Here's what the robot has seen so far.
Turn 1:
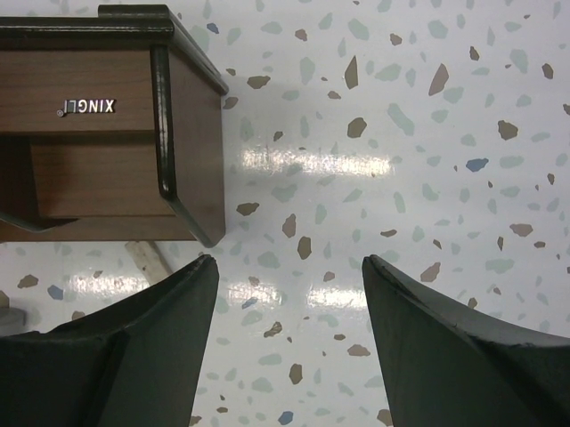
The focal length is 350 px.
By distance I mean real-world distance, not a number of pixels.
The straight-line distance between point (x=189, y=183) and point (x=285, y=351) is 0.20 m.
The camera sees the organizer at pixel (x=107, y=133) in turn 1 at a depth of 0.18 m.
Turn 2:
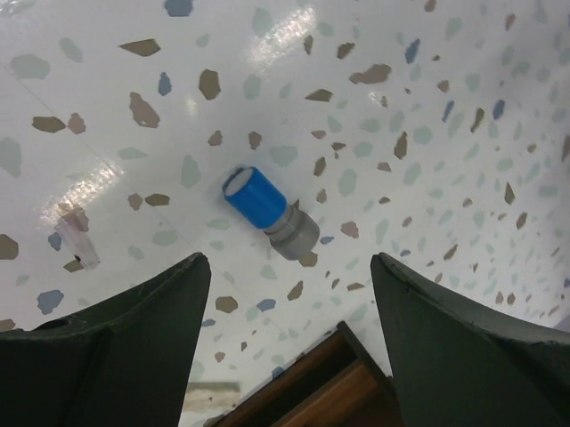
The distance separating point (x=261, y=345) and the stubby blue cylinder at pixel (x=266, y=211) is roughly 0.14 m.
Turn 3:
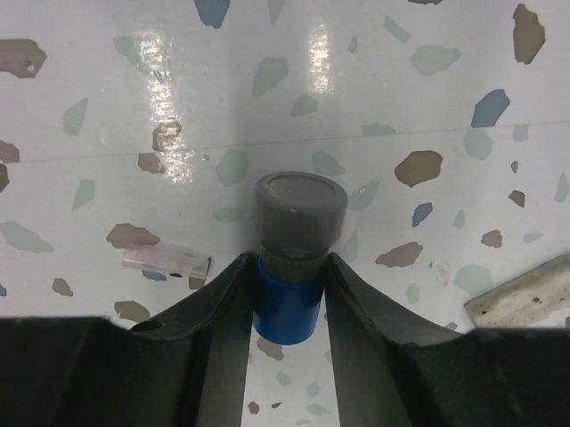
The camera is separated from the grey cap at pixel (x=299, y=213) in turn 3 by 0.11 m.
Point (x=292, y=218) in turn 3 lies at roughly 0.11 m from the camera.
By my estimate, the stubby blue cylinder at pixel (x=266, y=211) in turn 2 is 0.21 m from the camera.
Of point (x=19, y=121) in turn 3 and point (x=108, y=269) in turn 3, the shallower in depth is point (x=19, y=121) in turn 3.
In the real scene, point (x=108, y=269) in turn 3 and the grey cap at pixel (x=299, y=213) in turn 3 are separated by 0.09 m, point to point.
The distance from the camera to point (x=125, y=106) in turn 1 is 0.17 m.
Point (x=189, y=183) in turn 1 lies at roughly 0.19 m from the camera.
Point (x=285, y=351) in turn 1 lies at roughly 0.32 m from the camera.
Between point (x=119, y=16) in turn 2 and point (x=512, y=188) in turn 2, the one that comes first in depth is point (x=119, y=16) in turn 2.
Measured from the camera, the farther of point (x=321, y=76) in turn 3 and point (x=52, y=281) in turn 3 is point (x=52, y=281) in turn 3.
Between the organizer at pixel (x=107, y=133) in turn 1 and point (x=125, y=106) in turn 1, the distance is 0.02 m.
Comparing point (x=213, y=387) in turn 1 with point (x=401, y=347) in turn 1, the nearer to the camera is point (x=401, y=347) in turn 1.
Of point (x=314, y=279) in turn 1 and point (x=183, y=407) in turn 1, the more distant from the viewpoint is point (x=314, y=279) in turn 1.
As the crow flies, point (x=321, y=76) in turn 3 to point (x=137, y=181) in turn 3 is 0.08 m.
